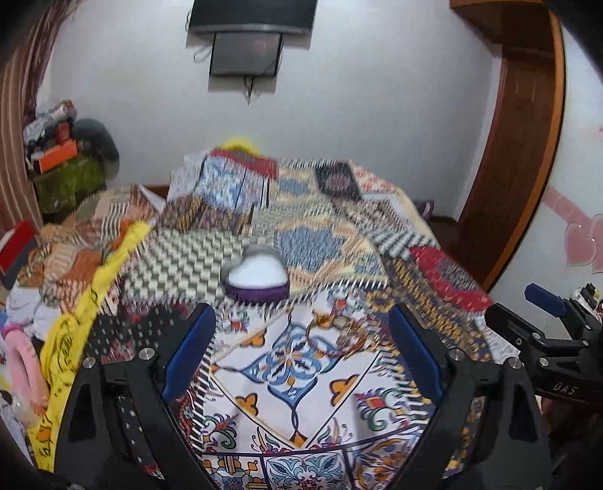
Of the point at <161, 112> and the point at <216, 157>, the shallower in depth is the point at <216, 157>.
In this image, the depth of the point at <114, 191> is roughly 780 millimeters.
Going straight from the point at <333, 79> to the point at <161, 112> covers 1116 millimeters.
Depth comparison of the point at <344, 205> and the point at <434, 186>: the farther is the point at <434, 186>.
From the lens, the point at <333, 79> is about 1190 millimeters away.
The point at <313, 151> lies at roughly 1479 millimeters from the camera.
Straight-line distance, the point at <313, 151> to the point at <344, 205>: 1018 millimeters.
